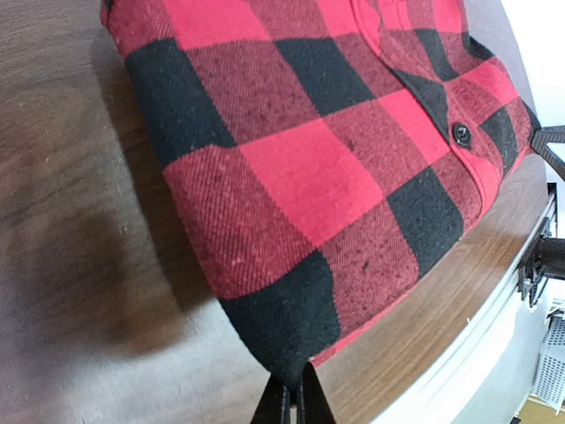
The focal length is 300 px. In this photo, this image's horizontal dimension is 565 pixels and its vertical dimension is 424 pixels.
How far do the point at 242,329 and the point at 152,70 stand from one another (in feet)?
0.295

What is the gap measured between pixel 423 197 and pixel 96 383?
0.563ft

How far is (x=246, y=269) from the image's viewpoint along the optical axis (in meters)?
0.084

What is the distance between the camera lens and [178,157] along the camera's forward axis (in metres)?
0.085

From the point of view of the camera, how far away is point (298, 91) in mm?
110

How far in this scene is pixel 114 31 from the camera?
0.279ft

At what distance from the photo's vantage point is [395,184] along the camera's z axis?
0.115 m

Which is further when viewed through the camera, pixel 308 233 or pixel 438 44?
pixel 438 44

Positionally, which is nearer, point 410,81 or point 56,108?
point 56,108

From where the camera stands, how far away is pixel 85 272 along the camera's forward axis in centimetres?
10.5

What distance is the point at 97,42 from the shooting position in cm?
10.0

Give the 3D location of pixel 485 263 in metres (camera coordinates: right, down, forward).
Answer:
(0.218, 0.047, 0.279)

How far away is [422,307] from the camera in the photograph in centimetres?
21.7

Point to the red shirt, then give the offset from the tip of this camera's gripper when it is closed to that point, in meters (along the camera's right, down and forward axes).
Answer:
[300,177], offset (0.003, -0.068, 0.008)

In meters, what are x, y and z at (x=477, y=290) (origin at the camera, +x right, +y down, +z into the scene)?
(0.201, 0.074, 0.270)

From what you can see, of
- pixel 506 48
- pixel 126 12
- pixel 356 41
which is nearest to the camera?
pixel 126 12

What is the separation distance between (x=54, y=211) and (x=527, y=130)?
0.990ft

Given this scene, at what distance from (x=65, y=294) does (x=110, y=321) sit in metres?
0.024
